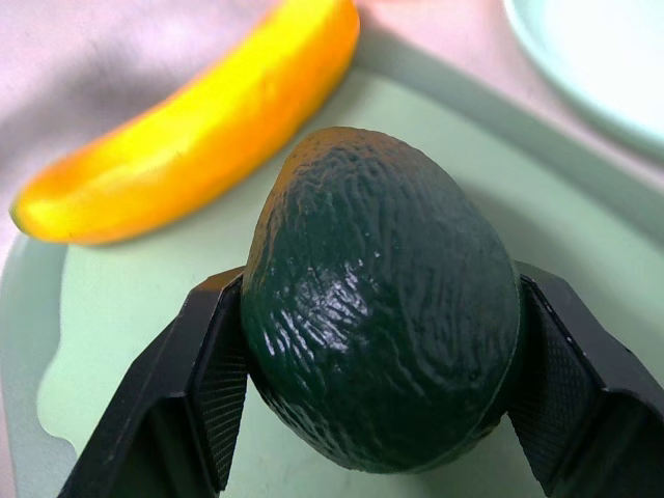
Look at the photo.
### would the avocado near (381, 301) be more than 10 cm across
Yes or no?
no

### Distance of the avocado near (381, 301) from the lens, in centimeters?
6.0

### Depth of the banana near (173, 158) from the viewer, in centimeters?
13.4

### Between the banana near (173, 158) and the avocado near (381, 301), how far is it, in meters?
0.101

